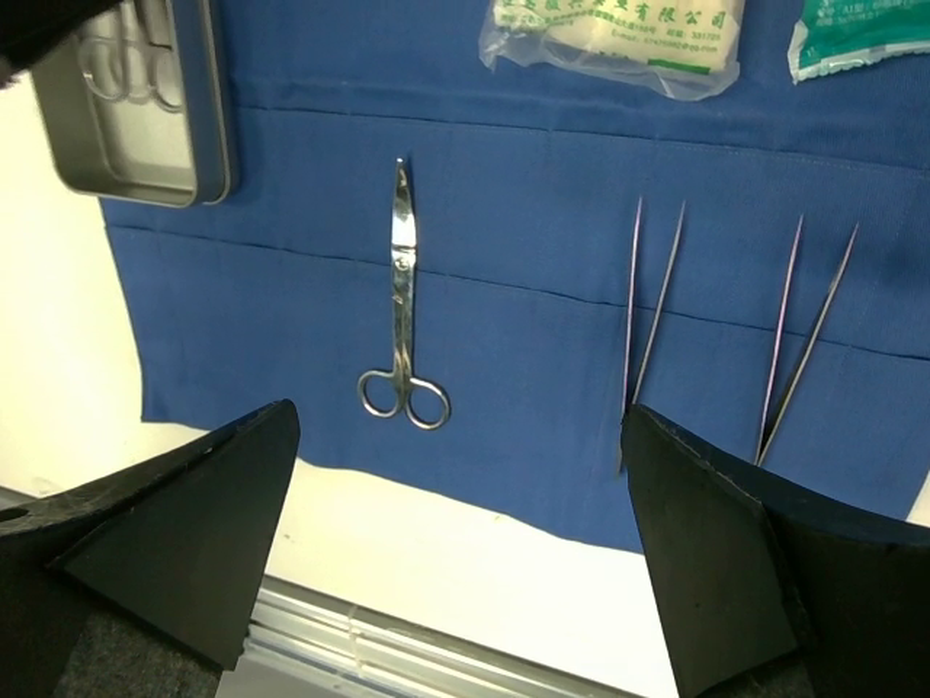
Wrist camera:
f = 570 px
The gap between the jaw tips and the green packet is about 6.4 inches.
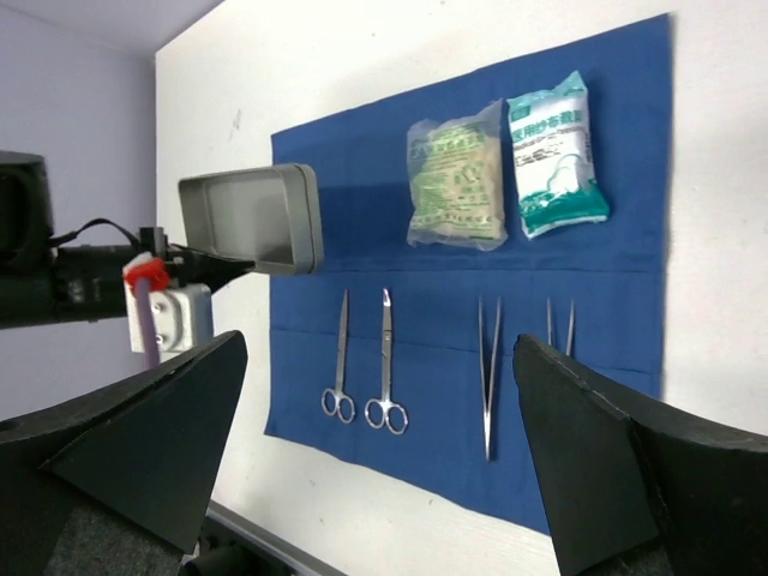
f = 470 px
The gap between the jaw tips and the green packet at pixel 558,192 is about 8.7 inches.
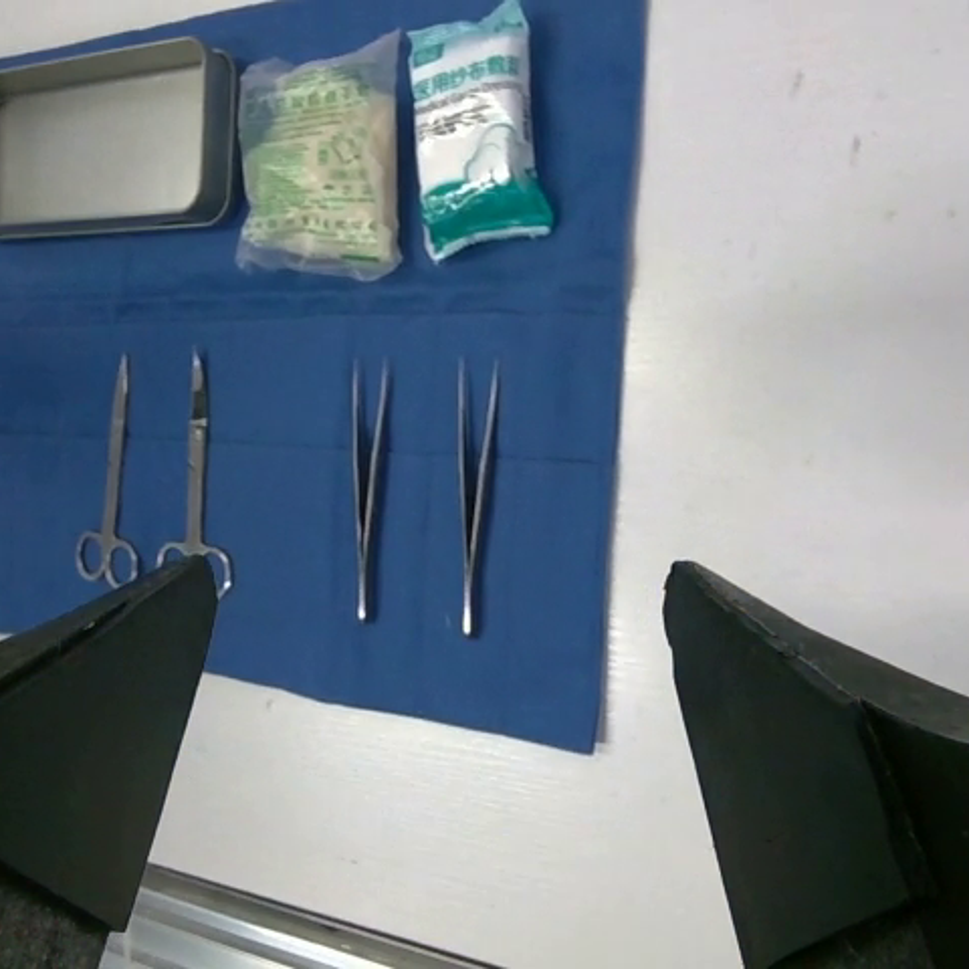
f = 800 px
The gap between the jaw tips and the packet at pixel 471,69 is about 10.8 inches.
